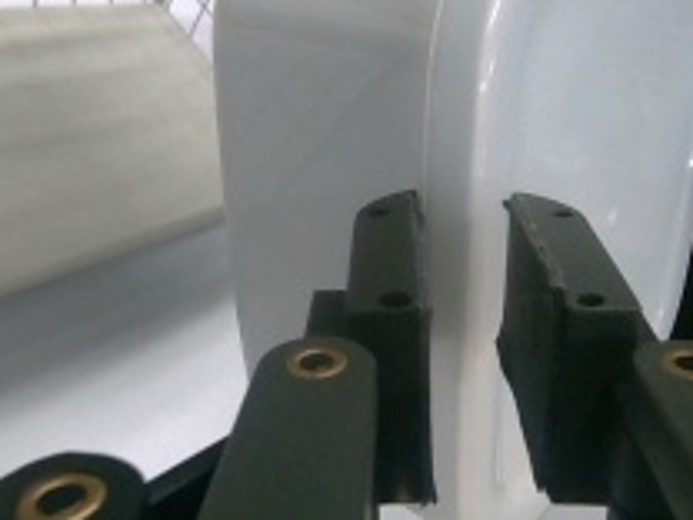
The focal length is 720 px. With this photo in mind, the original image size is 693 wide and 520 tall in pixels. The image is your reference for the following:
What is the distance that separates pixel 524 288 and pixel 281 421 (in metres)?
0.044

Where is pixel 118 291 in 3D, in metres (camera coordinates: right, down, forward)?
(-0.107, 0.015, 0.354)

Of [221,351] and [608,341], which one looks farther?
[221,351]

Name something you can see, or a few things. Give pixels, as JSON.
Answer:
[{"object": "container", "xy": [578, 88]}]

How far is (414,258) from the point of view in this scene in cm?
9.3

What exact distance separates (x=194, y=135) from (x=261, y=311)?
271 millimetres

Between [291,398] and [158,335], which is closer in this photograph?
[291,398]

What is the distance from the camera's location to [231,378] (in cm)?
35.6

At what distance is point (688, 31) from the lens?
168mm

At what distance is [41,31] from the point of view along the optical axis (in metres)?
0.415

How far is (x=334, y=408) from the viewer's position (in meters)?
0.068

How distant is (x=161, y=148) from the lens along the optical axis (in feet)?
1.337

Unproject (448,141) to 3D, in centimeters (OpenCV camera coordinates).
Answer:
(1.7, -1.9, 11.6)

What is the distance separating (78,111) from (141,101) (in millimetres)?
40

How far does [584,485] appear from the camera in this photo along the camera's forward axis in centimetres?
8.6

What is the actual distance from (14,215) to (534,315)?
300 millimetres

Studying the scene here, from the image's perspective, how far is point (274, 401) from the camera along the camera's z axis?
0.070 meters

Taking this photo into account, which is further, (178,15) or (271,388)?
(178,15)
